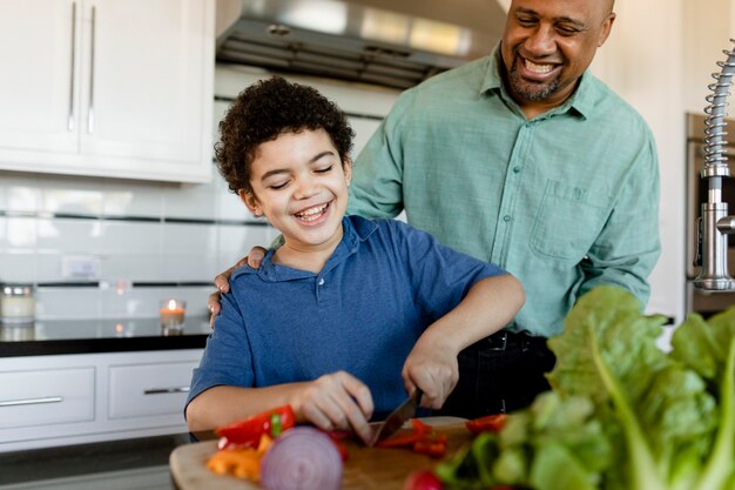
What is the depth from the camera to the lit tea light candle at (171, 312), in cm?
225.6
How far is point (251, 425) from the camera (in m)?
0.747
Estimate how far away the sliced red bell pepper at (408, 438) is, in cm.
80.5
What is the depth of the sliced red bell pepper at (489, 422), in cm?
84.5
